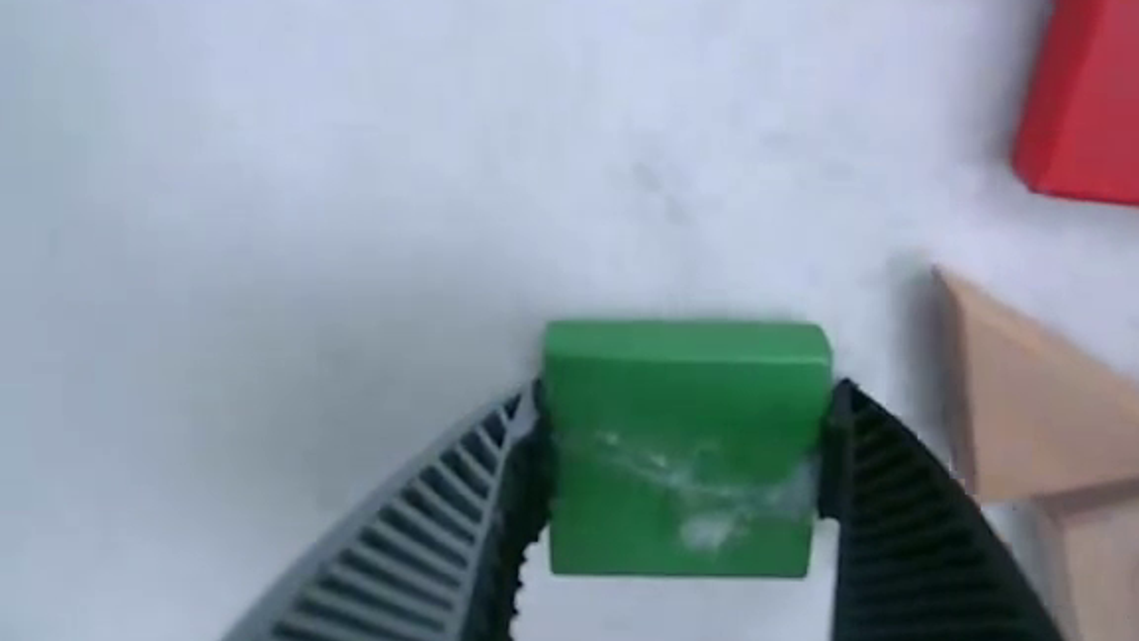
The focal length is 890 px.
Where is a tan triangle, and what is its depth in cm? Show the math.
Position in the image: (1029, 406)
Opposite edges: (993, 501), (1083, 352)
Span in the image = √((1083 - 993)² + (501 - 352)²) = 174 px
Real span ≈ 2.2 cm
Distance from the camera = focal length × real span / span in the image = 890 × 2.2 / 174 = 11.3 cm
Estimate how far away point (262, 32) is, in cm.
10.1
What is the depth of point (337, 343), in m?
0.118
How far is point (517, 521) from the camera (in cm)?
10.4
